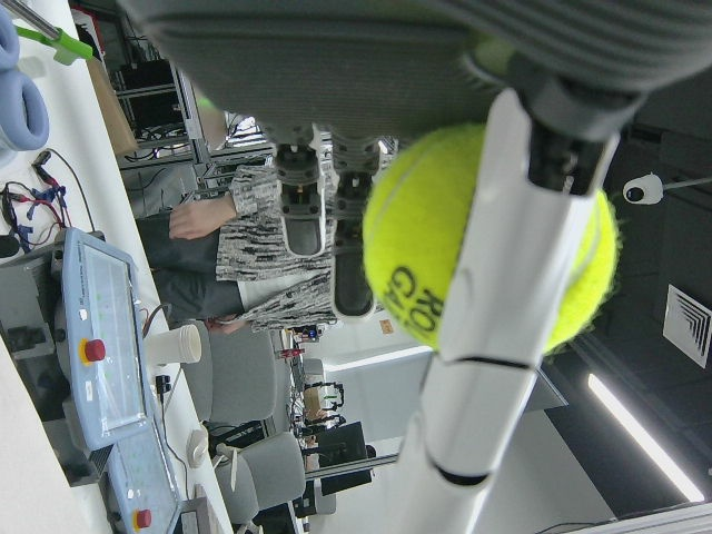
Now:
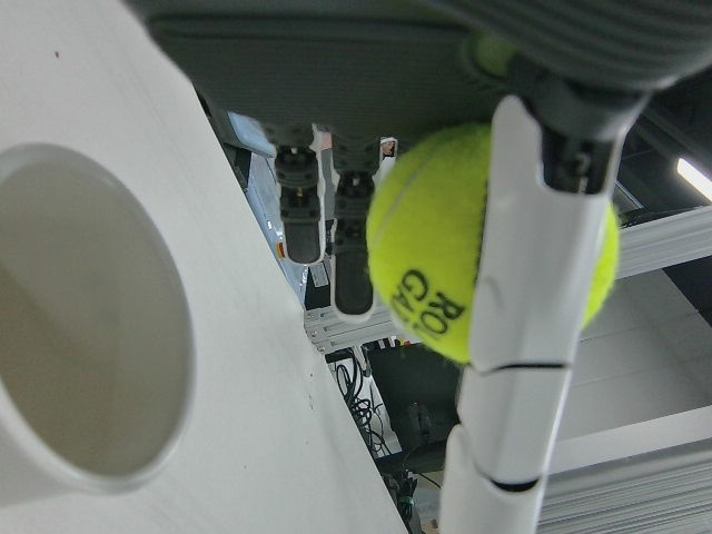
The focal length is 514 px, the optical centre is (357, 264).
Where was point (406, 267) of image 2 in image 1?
moved
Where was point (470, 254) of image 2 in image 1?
moved
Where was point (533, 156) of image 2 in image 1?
moved
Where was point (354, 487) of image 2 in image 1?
out of view
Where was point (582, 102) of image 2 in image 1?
on the gripper
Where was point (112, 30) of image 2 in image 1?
out of view
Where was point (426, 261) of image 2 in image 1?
moved
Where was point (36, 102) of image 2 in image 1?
out of view
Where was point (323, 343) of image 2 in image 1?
out of view
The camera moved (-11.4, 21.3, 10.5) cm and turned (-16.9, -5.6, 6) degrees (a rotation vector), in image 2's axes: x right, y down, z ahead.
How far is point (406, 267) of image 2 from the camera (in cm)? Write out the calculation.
Match in image 1: it moved, so can't triangulate
Estimated depth ~ 10.0 cm
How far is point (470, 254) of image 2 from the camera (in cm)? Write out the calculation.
Match in image 1: it moved, so can't triangulate
Estimated depth ~ 9.5 cm
